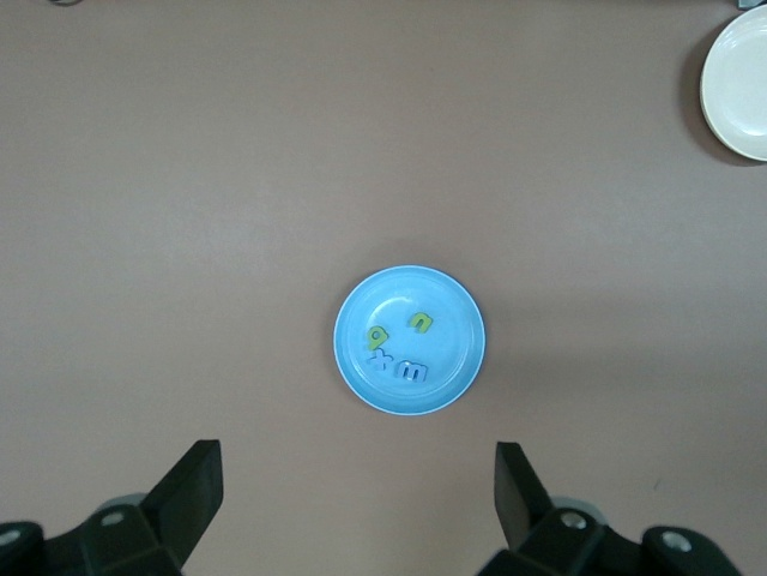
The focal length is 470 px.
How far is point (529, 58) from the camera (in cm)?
62.2
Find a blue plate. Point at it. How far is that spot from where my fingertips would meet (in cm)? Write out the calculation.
Where the fingertips would meet: pixel (358, 469), depth: about 16.4 cm
Blue plate: pixel (409, 339), depth: about 63.4 cm
Forward = object depth - fingertip depth = 63.4 - 16.4 = 47.0 cm
Right of the fingertips: about 4.0 cm
Down from the fingertips: about 0.0 cm
Straight-line distance = sqrt(forward^2 + right^2 + down^2) = sqrt(47.0^2 + 4.0^2 + 0.0^2) = 47.2 cm
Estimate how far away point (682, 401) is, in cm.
65.0
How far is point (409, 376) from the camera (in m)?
0.636
